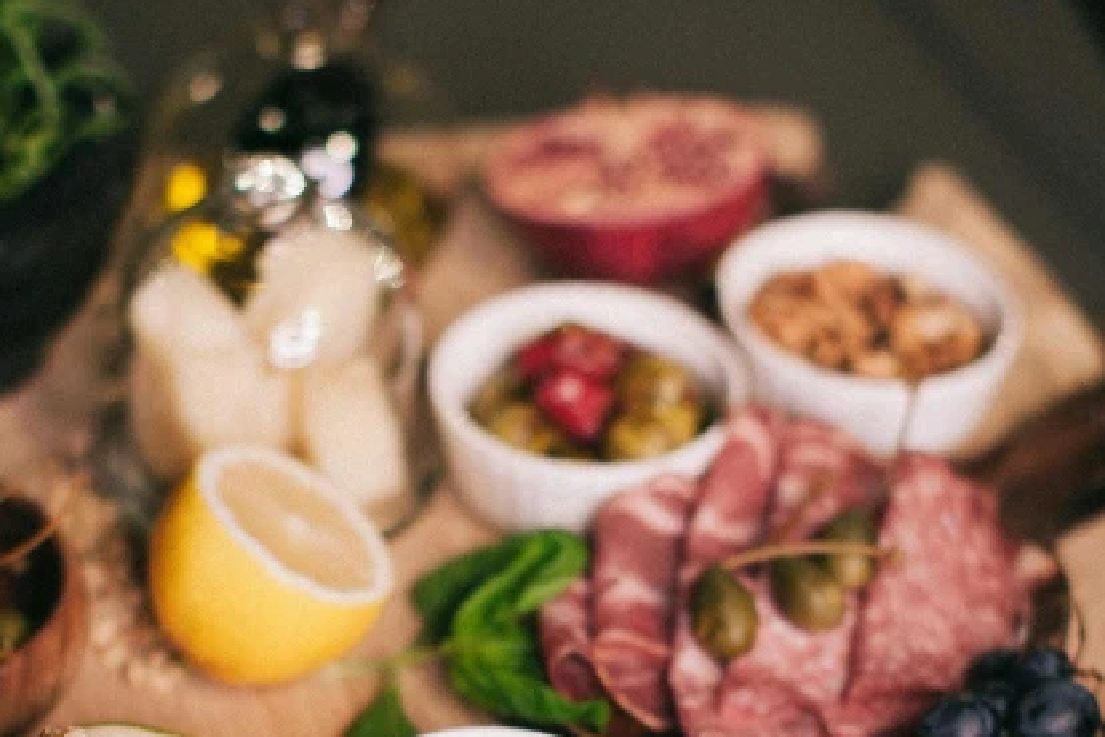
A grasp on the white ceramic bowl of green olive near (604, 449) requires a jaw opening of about 9 cm.
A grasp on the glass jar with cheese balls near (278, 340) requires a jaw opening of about 9 cm.
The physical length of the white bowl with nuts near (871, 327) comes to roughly 9 cm.
